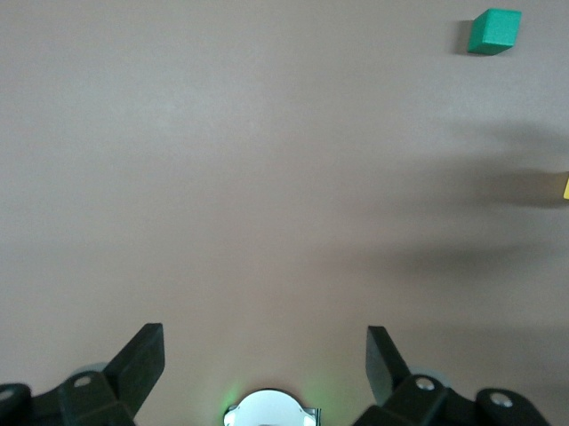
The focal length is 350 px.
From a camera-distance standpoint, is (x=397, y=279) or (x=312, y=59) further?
(x=397, y=279)

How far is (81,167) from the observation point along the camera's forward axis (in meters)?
0.62

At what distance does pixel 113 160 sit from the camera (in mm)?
619

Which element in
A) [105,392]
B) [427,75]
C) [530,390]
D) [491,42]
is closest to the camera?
[105,392]

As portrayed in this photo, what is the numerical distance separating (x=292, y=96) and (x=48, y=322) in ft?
2.15

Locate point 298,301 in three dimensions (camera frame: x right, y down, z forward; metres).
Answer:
(0.021, 0.163, 0.662)

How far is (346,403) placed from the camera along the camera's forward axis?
2.309ft

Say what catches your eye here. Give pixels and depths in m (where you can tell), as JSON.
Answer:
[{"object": "green block", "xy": [494, 32], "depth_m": 0.513}, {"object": "yellow block", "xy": [568, 189]}]

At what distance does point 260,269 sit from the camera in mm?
652

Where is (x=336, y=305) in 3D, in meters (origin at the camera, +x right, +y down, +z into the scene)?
(0.095, 0.171, 0.662)

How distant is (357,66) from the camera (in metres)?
0.57

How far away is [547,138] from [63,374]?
1034 millimetres

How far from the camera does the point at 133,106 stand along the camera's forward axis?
599 mm

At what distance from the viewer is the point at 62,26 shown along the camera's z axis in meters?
0.58

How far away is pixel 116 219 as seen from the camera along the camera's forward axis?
2.104 ft

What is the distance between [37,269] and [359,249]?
2.045ft

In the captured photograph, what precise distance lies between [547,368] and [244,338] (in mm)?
599

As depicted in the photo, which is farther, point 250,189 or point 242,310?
point 242,310
